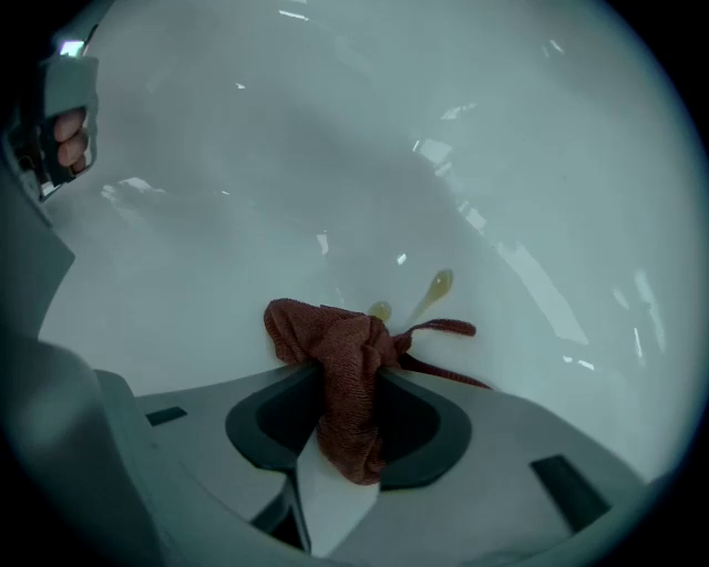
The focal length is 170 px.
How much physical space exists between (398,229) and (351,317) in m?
0.076

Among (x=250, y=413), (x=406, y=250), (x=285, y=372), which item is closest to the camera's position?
(x=250, y=413)

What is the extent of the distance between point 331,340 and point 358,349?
0.016 metres

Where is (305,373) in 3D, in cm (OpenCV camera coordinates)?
(-2.4, 4.5, 7.7)

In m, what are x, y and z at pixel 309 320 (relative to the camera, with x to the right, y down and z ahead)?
(-0.027, 0.023, 0.101)

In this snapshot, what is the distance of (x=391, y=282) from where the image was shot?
129 mm

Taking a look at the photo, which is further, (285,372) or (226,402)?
(285,372)

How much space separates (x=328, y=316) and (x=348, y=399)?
4.9 cm

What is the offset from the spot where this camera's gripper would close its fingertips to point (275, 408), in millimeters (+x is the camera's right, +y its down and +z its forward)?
(-24, -3, -52)

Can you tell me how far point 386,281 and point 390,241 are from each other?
31 millimetres

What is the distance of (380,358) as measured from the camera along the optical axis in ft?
0.308

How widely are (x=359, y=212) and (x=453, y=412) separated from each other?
0.435 ft

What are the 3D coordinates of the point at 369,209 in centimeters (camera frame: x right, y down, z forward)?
(1.3, -5.8, 12.4)

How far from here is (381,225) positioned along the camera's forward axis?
4.94 inches

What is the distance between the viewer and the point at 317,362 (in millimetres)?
91

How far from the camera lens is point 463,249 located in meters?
0.115

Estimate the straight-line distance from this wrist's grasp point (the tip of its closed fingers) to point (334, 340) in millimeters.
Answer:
27

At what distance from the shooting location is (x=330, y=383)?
84 mm

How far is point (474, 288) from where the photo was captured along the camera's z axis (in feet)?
0.387

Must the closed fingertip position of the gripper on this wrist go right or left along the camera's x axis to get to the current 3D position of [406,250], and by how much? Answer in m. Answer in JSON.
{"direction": "right", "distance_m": 0.048}

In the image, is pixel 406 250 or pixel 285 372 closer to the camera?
pixel 285 372

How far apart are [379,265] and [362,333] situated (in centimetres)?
5.7

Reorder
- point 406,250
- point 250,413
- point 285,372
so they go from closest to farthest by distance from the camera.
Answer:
1. point 250,413
2. point 285,372
3. point 406,250

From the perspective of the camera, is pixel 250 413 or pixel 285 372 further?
pixel 285 372

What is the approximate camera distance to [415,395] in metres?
0.058

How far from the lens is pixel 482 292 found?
118mm
